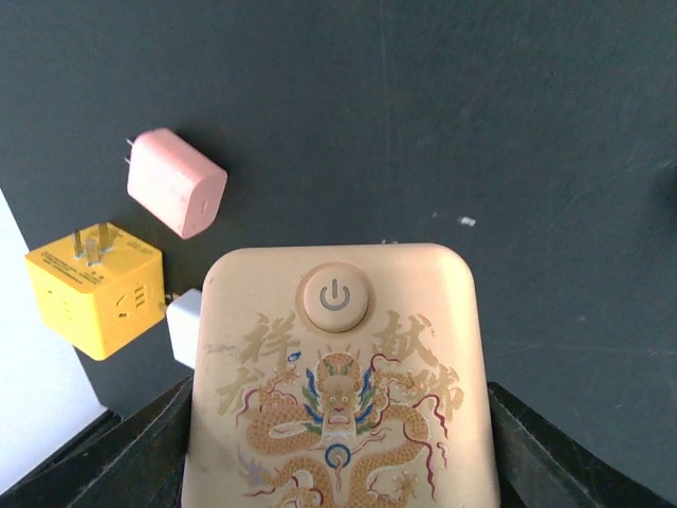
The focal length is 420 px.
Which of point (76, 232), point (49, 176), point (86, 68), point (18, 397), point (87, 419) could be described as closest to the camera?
point (86, 68)

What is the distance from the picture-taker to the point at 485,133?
0.156 metres

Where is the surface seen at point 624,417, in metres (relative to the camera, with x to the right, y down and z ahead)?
(0.126, 0.071, 0.181)

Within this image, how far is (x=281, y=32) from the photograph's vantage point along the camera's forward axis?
174 mm

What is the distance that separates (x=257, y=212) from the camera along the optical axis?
22.7cm

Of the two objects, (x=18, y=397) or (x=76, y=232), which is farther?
(x=18, y=397)

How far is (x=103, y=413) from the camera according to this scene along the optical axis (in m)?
0.518

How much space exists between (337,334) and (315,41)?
0.137 metres

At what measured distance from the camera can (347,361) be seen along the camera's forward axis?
0.078 m

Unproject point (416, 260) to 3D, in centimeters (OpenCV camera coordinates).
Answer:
(1.5, 0.1, 8.4)

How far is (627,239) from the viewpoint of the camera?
15.0 centimetres

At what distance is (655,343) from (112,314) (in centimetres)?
28.6

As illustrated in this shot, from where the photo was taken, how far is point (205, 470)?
0.243 feet

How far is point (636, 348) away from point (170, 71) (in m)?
0.249

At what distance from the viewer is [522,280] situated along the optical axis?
0.175 meters

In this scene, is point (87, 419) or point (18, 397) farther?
point (87, 419)

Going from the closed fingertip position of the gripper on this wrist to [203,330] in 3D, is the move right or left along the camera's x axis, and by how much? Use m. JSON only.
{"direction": "left", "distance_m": 0.028}

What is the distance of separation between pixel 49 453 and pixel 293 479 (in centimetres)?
54.2

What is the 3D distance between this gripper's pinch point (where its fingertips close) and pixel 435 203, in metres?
0.107

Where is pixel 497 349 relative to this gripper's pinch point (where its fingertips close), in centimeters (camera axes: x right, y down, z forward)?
(7.4, 1.1, 10.0)

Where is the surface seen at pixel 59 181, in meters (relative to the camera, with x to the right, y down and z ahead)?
(-0.208, -0.056, 0.305)

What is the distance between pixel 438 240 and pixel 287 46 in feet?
0.349

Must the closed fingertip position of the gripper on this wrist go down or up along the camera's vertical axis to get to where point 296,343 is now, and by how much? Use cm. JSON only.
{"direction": "up", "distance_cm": 1.7}

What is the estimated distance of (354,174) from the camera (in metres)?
0.189

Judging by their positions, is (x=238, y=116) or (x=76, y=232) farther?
(x=76, y=232)

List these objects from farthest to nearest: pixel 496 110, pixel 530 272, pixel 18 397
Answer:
pixel 18 397 > pixel 530 272 > pixel 496 110

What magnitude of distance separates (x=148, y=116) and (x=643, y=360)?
0.883 feet
